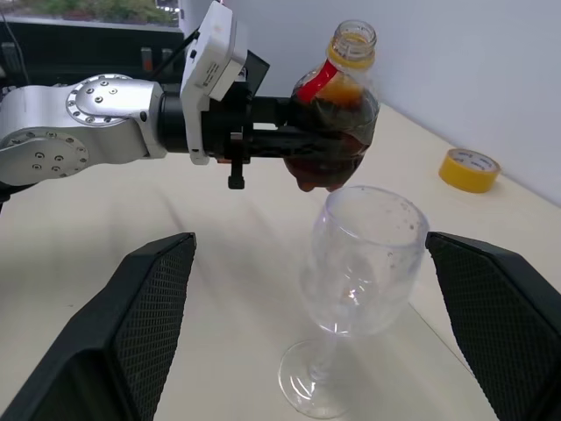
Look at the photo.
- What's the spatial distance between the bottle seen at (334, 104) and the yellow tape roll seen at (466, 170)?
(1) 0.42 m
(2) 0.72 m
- 1
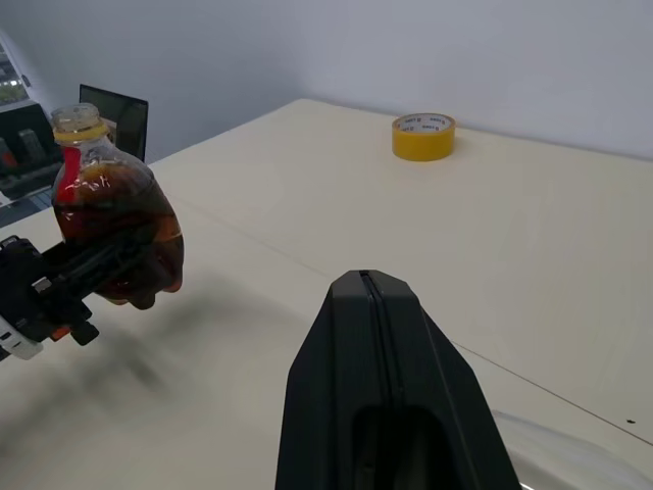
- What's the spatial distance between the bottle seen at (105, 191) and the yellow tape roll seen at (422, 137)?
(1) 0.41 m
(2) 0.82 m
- 1
